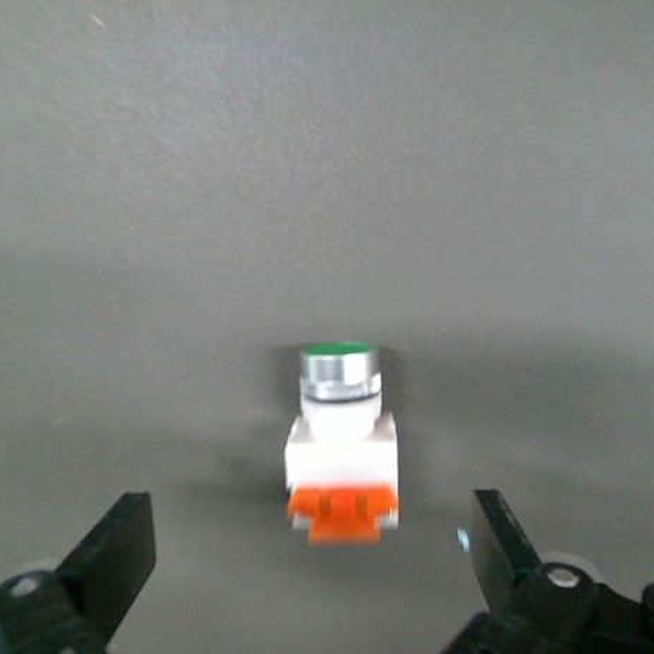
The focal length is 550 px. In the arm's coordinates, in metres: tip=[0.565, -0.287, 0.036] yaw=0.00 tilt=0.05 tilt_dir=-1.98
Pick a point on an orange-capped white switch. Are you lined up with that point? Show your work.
Orange-capped white switch: pixel (342, 441)
Spot straight below the gripper: (319, 500)
Error right in the picture ≈ 0.008 m
Error up in the picture ≈ 0.018 m
Picture right, in the arm's axes = (cos(yaw), sin(yaw)) = (cos(0.00), sin(0.00)) = (1.000, 0.000)
Picture up, in the arm's axes = (-sin(yaw), cos(yaw)) = (0.000, 1.000)
Move = error right * picture right + error up * picture up = 0.008 * (1.000, 0.000) + 0.018 * (0.000, 1.000) = (0.008, 0.018) m
Target = tip + move = (0.565, -0.287) + (0.008, 0.018) = (0.573, -0.269) m
Distance to move = sqrt(0.008^2 + 0.018^2) = 0.01970 m
Lined up (within 0.02 m)? 0.01970 < 0.02, so yes
